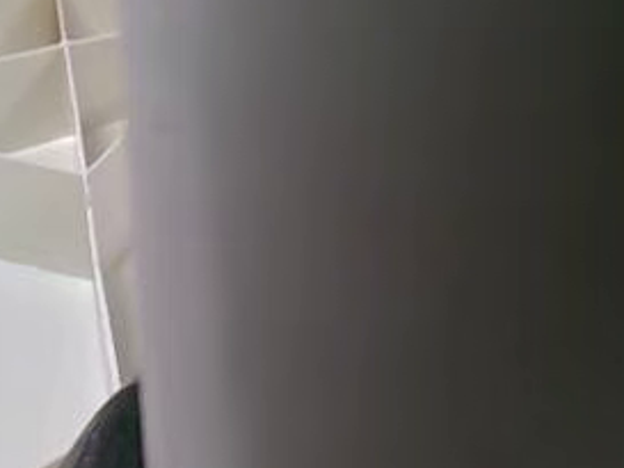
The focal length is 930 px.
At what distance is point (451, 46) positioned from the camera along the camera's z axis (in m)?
0.043

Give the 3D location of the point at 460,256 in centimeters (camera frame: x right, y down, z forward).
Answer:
(0.8, 0.1, 4.6)

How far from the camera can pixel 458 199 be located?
45mm

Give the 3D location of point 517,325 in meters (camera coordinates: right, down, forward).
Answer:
(0.011, 0.005, 0.047)

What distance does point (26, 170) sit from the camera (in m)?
0.253

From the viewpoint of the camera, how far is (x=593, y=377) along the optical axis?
4.7cm

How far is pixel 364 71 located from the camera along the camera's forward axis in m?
0.044

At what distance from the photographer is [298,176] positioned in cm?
4.8

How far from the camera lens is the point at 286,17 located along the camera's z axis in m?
0.045

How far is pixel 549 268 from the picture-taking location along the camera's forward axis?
0.046 metres

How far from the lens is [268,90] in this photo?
0.047 metres

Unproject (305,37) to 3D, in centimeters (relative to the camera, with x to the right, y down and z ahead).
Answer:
(0.0, -1.0, 4.5)
